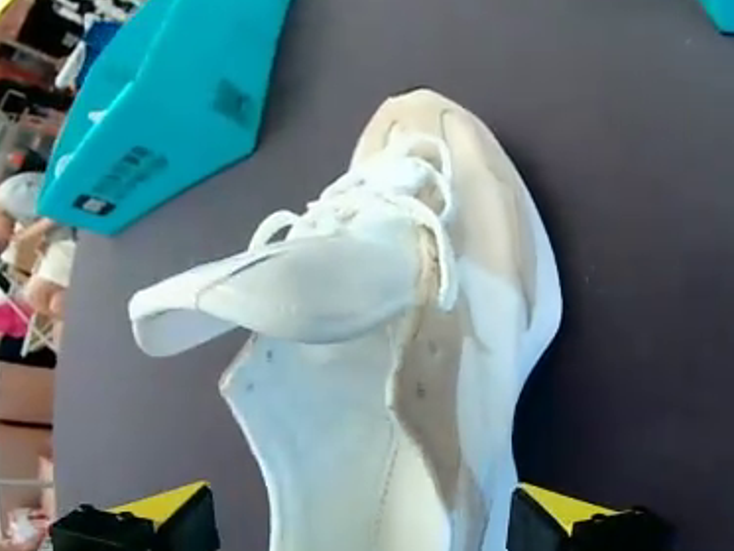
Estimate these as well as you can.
> Distance of the surface at x=551, y=48 relative to the surface at x=282, y=144? Measure in centimetres. Format: JSON
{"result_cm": 24.0}
> So which is further, the surface at x=699, y=520 or the surface at x=603, y=124? Format: JSON
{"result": "surface at x=603, y=124"}
> Length of the straight line joining the surface at x=607, y=168 and the surface at x=237, y=378? Measure in centimetres. Format: JSON
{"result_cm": 21.4}
> Between the surface at x=282, y=144 and the surface at x=551, y=48, which is further from where the shot was taken? Format: JSON
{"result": "surface at x=282, y=144"}
